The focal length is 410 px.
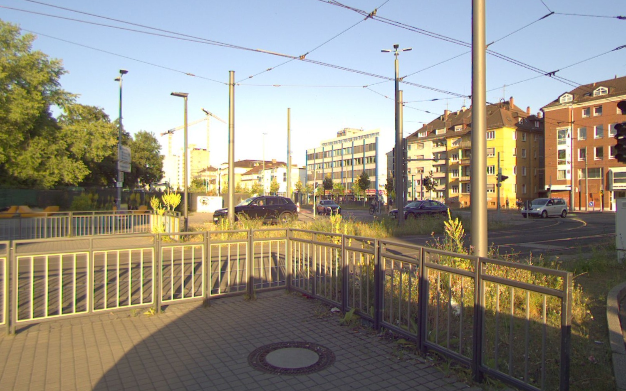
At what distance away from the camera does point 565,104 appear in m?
66.4

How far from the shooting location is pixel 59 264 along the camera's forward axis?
8.60 metres

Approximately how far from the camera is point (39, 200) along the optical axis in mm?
41418

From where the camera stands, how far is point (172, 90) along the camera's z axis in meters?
13.2

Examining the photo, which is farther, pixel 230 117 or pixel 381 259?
pixel 230 117

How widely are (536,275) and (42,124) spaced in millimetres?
59608

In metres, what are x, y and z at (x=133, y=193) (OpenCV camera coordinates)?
(-19.81, -0.20, 45.58)

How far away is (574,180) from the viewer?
217ft

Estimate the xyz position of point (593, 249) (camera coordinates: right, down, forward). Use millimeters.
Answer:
(5700, 1054, 8239)

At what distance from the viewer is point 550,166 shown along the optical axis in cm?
6833

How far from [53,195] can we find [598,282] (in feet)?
153

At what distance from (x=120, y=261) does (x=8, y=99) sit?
48970 millimetres

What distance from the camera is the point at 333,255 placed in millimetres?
6151

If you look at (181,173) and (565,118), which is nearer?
(181,173)

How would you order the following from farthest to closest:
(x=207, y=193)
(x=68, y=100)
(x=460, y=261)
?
(x=68, y=100) > (x=207, y=193) > (x=460, y=261)

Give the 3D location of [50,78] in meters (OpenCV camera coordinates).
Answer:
(-33.89, -14.55, 53.31)

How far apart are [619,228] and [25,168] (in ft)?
193

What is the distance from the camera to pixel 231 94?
660 inches

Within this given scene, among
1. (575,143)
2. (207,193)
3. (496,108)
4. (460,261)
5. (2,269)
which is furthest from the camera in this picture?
(496,108)

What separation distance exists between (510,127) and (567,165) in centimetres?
1383

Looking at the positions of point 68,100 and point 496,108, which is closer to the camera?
point 68,100

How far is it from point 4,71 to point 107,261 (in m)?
51.4

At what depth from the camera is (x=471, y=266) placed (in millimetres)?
6809
